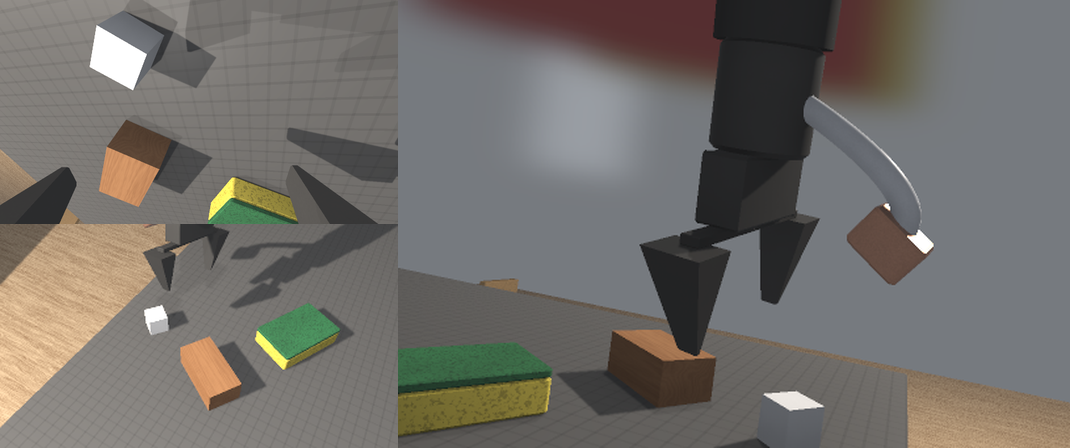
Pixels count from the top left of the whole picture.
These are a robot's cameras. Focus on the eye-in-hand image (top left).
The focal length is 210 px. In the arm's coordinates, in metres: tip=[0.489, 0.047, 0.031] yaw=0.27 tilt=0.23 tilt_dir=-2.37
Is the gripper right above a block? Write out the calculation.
Block: at (132, 162)
Going straight down, the gripper lands at: (210, 79)
Offset right in the picture ~ -0.065 m
Offset up in the picture ~ -0.072 m
Picture right, in the arm's axes = (cos(yaw), sin(yaw)) = (cos(0.27), sin(0.27)) = (0.964, 0.267)
Picture up, in the arm's axes = (-sin(yaw), cos(yaw)) = (-0.267, 0.964)
Move = offset right * picture right + offset up * picture up = -0.065 * (0.964, 0.267) + (-0.072) * (-0.267, 0.964) = (-0.043, -0.087) m
Goal = tip + move = (0.489, 0.047) + (-0.043, -0.087) = (0.446, -0.040) m
Distance to move = sqrt((-0.043)**2 + (-0.087)**2) = 0.097 m
Lined up (within 0.02 m)? 0.097 >= 0.02, so no
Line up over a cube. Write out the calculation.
Cube: at (124, 48)
Going straight down, the gripper lands at: (210, 79)
Offset right in the picture ~ -0.046 m
Offset up in the picture ~ 0.035 m
Picture right, in the arm's axes = (cos(yaw), sin(yaw)) = (cos(0.27), sin(0.27)) = (0.964, 0.267)
Picture up, in the arm's axes = (-sin(yaw), cos(yaw)) = (-0.267, 0.964)
Move = offset right * picture right + offset up * picture up = -0.046 * (0.964, 0.267) + 0.035 * (-0.267, 0.964) = (-0.054, 0.021) m
Goal = tip + move = (0.489, 0.047) + (-0.054, 0.021) = (0.435, 0.068) m
Distance to move = sqrt((-0.054)**2 + 0.021**2) = 0.058 m
Lined up before the move (within 0.02 m)? 0.058 >= 0.02, so no
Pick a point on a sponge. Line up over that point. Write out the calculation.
Sponge: at (250, 205)
Going straight down, the gripper lands at: (210, 79)
Offset right in the picture ~ 0.049 m
Offset up in the picture ~ -0.127 m
Picture right, in the arm's axes = (cos(yaw), sin(yaw)) = (cos(0.27), sin(0.27)) = (0.964, 0.267)
Picture up, in the arm's axes = (-sin(yaw), cos(yaw)) = (-0.267, 0.964)
Move = offset right * picture right + offset up * picture up = 0.049 * (0.964, 0.267) + (-0.127) * (-0.267, 0.964) = (0.081, -0.109) m
Goal = tip + move = (0.489, 0.047) + (0.081, -0.109) = (0.570, -0.062) m
Distance to move = sqrt(0.081**2 + (-0.109)**2) = 0.136 m
Lined up before the move (within 0.02 m)? 0.136 >= 0.02, so no
